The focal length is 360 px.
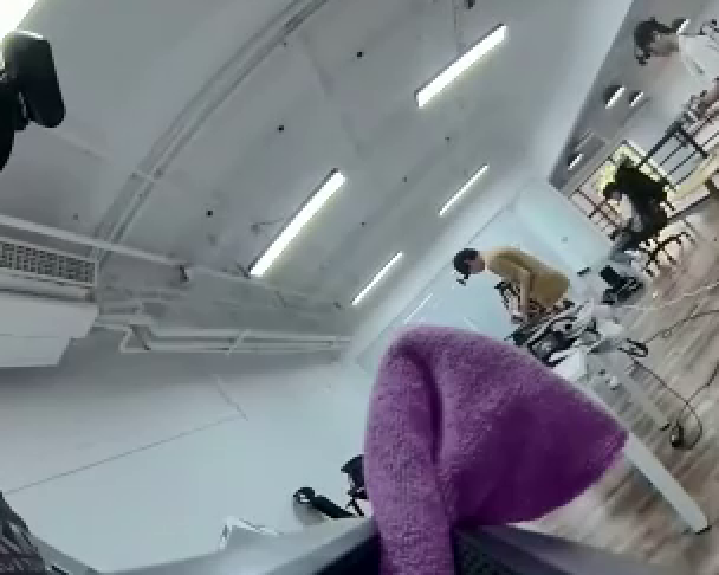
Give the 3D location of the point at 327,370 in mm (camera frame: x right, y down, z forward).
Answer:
(-502, 1243, 5398)

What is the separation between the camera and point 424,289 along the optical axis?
5413mm

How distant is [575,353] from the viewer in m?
0.982

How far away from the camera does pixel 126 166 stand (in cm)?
217.6

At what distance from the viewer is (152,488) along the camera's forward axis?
2.007 metres

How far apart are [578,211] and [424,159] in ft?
8.335

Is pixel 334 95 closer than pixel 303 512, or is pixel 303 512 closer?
pixel 303 512

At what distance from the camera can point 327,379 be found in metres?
5.127

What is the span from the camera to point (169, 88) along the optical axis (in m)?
2.044

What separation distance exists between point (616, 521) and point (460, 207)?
506.9 centimetres

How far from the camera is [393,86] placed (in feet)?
12.145

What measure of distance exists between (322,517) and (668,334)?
10.094 feet

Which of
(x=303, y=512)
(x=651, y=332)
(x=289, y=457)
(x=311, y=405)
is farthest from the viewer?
(x=311, y=405)

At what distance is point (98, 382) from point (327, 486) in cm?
215.6

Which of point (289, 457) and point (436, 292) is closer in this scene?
point (289, 457)

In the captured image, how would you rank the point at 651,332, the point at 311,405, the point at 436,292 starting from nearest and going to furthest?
the point at 651,332 < the point at 311,405 < the point at 436,292

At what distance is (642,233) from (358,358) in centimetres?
428.4

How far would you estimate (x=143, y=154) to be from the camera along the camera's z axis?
7.249 ft

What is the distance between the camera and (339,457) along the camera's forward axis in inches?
143.67

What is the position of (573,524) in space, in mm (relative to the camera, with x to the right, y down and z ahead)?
(984, 1106, 1268)

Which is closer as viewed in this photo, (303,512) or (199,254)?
(303,512)

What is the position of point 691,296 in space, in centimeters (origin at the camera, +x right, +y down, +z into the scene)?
(237.0, -1.4, 194.0)

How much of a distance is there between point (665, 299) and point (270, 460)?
3.710 metres
